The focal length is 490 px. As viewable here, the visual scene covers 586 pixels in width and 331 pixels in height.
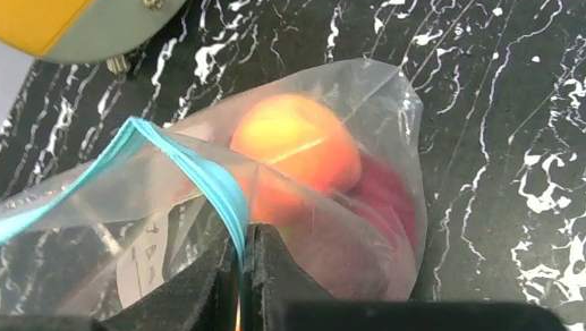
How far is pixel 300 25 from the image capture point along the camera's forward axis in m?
0.44

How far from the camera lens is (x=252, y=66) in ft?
1.49

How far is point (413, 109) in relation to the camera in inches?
14.86

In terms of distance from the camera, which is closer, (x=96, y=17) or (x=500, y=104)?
(x=500, y=104)

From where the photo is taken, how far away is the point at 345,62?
0.41 metres

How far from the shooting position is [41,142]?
0.54 m

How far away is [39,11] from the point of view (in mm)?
397

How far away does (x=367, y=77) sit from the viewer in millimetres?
397

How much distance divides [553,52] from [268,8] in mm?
244

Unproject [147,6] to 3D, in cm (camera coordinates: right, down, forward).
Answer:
(-13.5, -14.8, 45.4)

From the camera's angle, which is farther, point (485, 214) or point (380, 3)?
point (380, 3)

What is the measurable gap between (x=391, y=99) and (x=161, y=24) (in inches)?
9.57

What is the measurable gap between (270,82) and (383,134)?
0.405 ft

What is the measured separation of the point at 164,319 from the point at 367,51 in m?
0.36

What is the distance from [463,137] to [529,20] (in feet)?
0.32

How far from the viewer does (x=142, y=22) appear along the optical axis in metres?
0.47

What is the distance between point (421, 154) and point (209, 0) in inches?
10.76

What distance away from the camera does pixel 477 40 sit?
0.38m

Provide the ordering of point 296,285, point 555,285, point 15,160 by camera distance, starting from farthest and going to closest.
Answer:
point 15,160, point 555,285, point 296,285

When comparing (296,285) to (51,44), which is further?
(51,44)

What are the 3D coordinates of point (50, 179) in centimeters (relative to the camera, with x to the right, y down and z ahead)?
(-25.1, 1.5, 49.5)

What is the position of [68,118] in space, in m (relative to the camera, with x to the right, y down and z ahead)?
(-0.250, -0.052, 0.535)

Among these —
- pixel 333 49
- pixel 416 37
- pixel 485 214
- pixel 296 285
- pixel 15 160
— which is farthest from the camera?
pixel 15 160
